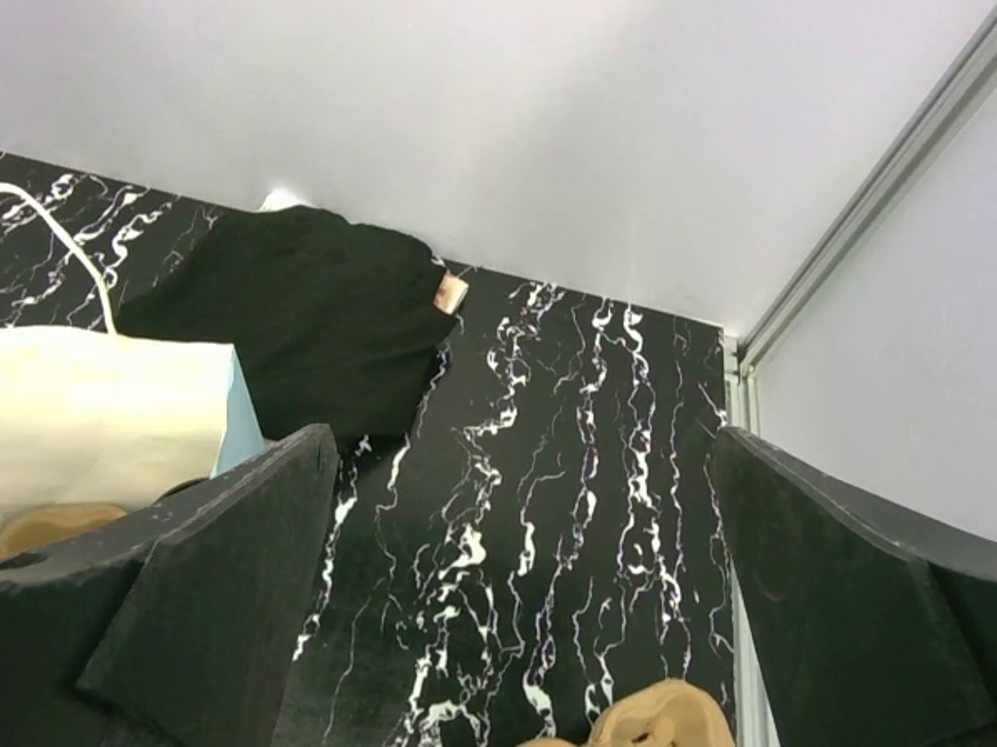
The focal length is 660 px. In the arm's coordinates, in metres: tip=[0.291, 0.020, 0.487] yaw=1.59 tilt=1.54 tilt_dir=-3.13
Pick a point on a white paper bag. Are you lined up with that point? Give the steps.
White paper bag: at (102, 417)
Going straight down, the gripper lands at: (420, 739)
Gap right in the image ≈ -0.243 m
Gap up in the image ≈ 0.165 m
Image right, in the arm's axes = (cos(yaw), sin(yaw)) = (cos(1.59), sin(1.59)) = (-0.019, 1.000)
Image up, in the arm's axes = (-sin(yaw), cos(yaw)) = (-1.000, -0.019)
Move = gap right × image right + gap up × image up = -0.243 × (-0.019, 1.000) + 0.165 × (-1.000, -0.019) = (-0.160, -0.246) m
Target = tip + move = (0.291, 0.020) + (-0.160, -0.246) = (0.131, -0.226) m
Length of the move = √((-0.160)² + (-0.246)²) = 0.293 m
Lined up (within 0.02 m)? 0.293 ≥ 0.02, so no
